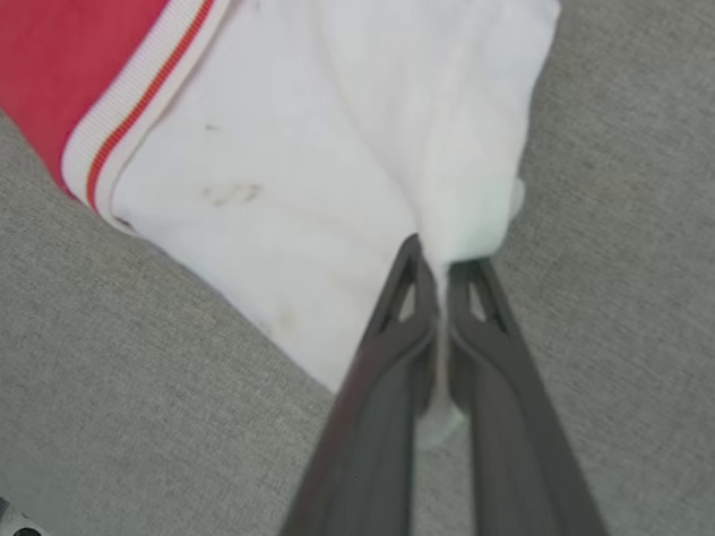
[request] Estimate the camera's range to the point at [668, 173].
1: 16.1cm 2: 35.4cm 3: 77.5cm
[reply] 1
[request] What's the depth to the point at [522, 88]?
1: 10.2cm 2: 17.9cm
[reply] 1
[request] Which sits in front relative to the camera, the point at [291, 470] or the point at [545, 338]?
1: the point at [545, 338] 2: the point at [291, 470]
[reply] 1
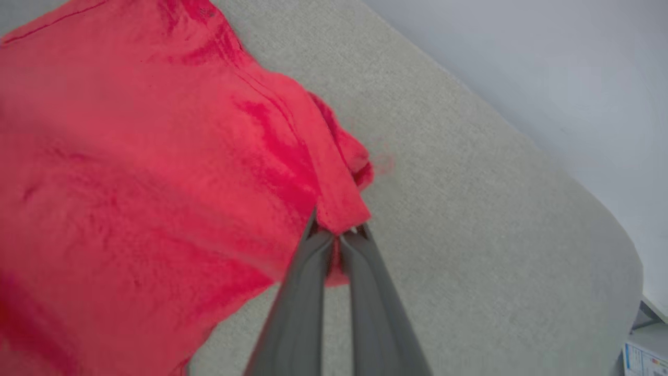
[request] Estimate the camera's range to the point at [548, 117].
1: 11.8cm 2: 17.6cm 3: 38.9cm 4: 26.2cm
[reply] 3
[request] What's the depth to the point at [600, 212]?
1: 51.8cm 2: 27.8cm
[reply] 2
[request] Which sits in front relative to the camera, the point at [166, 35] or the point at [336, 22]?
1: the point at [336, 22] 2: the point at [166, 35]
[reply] 2
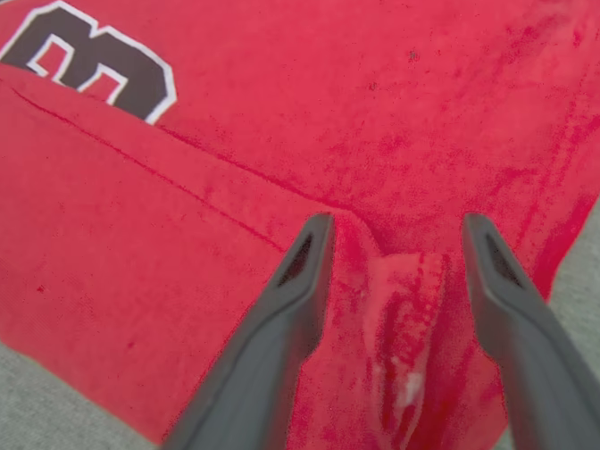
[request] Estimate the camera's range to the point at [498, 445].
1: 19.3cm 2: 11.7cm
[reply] 2
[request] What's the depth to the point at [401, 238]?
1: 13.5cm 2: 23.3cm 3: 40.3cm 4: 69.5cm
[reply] 1
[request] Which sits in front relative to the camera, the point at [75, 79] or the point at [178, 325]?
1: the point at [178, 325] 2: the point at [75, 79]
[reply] 1
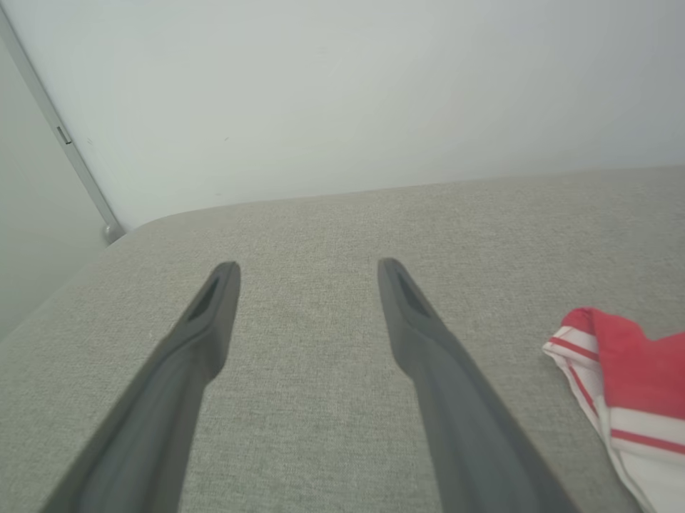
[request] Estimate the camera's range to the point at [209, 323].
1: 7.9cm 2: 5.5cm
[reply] 1
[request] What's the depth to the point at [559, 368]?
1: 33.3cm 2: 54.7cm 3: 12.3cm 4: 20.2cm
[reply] 4
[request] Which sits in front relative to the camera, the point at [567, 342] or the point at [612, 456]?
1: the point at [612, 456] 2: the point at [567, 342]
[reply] 1
